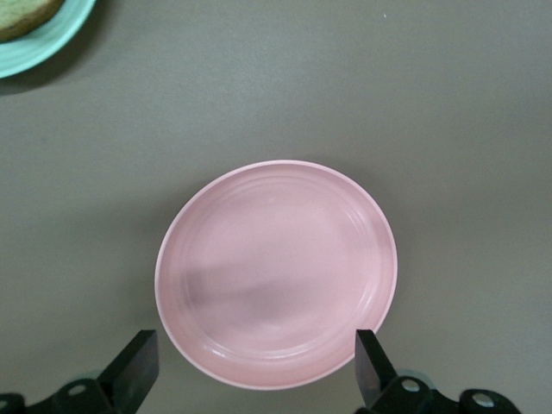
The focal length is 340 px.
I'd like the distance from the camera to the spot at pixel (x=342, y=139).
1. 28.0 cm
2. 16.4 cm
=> 1
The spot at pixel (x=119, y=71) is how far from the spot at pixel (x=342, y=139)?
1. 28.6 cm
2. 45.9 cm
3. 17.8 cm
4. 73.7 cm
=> 3
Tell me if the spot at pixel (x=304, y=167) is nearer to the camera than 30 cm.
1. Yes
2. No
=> 1
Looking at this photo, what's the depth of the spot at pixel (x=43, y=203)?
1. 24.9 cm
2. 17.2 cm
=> 1
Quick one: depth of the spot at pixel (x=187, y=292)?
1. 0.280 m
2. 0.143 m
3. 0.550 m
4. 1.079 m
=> 1
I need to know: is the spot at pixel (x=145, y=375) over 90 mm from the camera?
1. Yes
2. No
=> 1
